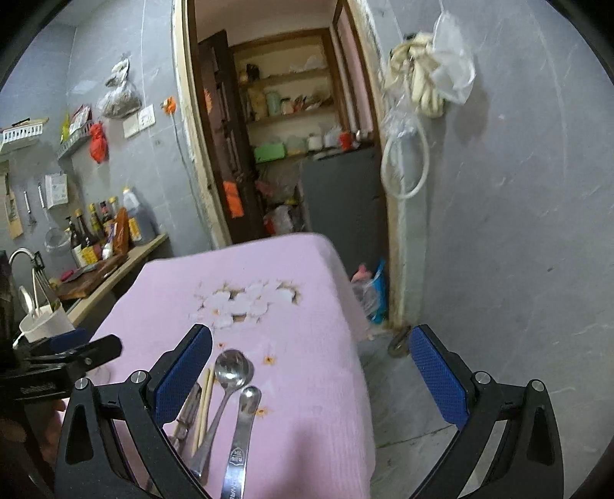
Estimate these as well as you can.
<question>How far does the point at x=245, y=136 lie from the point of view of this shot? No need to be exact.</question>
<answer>About 156 centimeters.</answer>
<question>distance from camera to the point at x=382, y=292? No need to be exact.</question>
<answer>The depth is 119 centimeters.</answer>
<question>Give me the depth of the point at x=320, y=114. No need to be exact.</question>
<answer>It's roughly 185 centimeters from the lens.</answer>
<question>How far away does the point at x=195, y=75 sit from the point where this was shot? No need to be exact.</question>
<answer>66 centimeters.</answer>
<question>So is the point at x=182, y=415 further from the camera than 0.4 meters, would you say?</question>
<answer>Nope</answer>
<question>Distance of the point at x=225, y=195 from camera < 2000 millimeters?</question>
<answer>Yep</answer>
